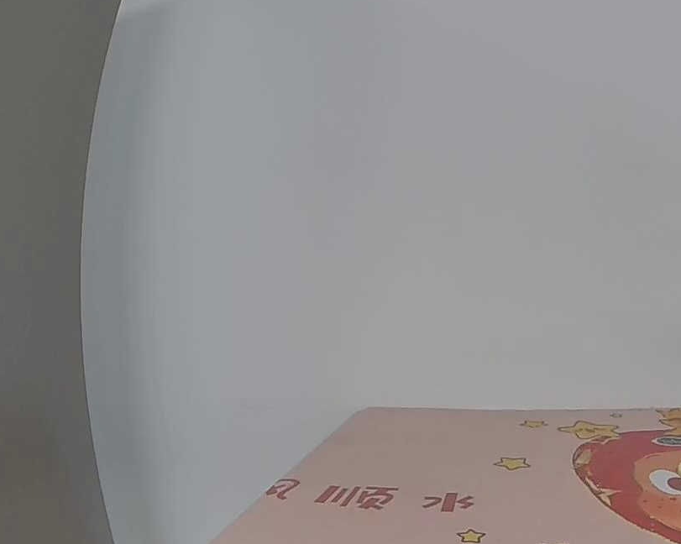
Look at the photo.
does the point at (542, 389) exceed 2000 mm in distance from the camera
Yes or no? no
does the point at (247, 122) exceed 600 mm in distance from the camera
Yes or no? yes
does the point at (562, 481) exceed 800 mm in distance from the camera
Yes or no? no
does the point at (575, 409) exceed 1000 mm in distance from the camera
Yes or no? no
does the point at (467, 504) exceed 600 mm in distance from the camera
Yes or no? no
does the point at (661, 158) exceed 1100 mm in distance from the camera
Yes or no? no
